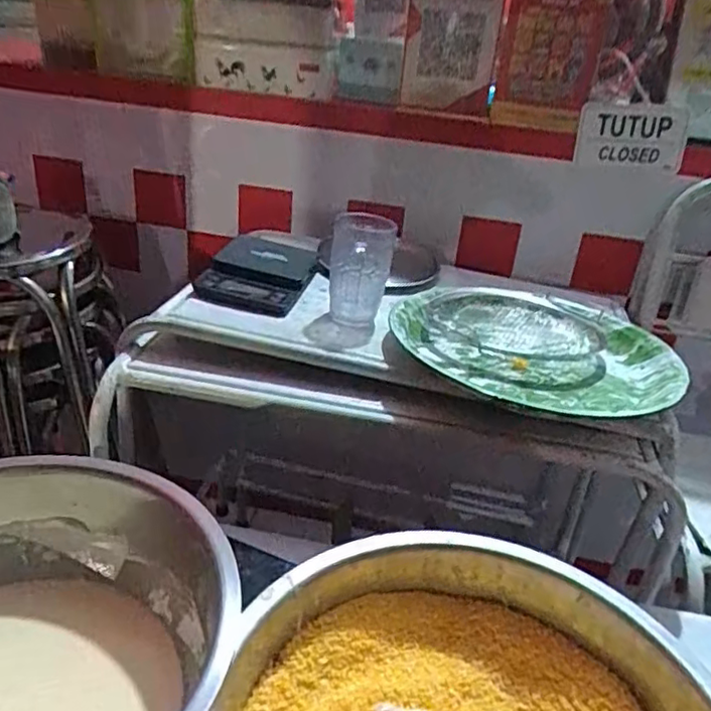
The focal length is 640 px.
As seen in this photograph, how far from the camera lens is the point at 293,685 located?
19.07 inches

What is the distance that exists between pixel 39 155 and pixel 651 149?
115.9 cm

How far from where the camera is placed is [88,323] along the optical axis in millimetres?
1040

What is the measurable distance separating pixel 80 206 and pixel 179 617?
100.7cm

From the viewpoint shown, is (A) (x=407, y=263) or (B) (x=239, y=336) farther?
(A) (x=407, y=263)

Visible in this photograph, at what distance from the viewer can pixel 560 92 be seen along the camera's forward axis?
3.227ft

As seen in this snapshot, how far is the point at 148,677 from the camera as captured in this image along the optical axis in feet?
1.863

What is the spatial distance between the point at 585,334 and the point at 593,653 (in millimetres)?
420

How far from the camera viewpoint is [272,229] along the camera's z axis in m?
1.115

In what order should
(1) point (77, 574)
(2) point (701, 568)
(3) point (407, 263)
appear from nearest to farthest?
(1) point (77, 574) < (2) point (701, 568) < (3) point (407, 263)

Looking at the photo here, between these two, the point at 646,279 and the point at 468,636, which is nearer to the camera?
the point at 468,636

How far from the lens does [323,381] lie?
72.9 centimetres

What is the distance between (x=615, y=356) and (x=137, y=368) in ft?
1.925

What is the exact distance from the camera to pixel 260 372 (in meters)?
0.735

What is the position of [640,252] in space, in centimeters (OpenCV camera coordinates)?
(46.5, -16.9, 104.1)

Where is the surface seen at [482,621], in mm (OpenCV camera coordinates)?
(110, 231, 552)

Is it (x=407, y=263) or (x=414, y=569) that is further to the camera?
(x=407, y=263)

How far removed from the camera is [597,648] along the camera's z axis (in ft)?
1.686

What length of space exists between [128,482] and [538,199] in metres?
0.773

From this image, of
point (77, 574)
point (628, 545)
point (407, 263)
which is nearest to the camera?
point (77, 574)

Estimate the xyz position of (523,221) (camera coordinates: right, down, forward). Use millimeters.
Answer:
(280, -224, 1064)

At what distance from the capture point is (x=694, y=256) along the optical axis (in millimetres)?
964

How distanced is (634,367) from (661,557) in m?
0.223
